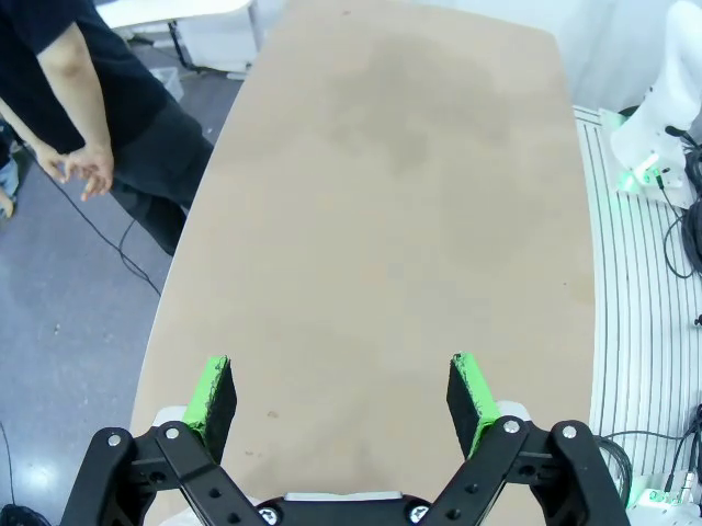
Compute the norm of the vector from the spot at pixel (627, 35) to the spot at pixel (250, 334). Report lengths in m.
1.532 m
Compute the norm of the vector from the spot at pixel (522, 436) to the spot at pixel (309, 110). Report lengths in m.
0.609 m
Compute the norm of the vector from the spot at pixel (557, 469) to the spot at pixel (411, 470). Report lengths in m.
0.386 m
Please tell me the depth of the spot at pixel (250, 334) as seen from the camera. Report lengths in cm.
48.8 cm
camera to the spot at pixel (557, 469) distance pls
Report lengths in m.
0.087 m
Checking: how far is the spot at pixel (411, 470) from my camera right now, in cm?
42.5 cm
